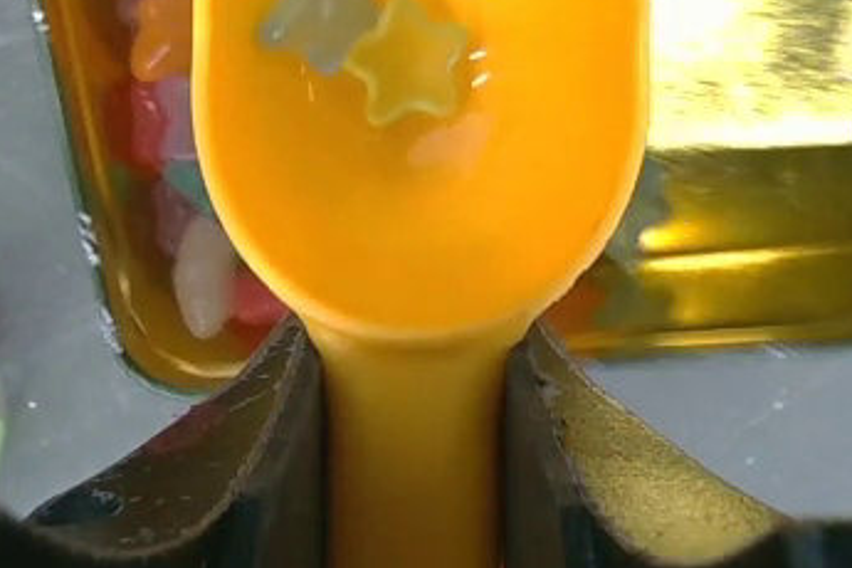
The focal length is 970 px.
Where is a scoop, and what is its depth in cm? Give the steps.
Position in the image: (423, 235)
Endpoints: (207, 176), (631, 181)
Size in pixels = √((631 - 207)² + (181 - 176)²) = 424 px
Physical size ≈ 5.0 cm
Depth = focal length · physical size / size in pixels = 970 · 5.0 / 424 = 11.4 cm
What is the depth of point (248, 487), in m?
0.083
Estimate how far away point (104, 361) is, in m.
0.252
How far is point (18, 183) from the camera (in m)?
0.236
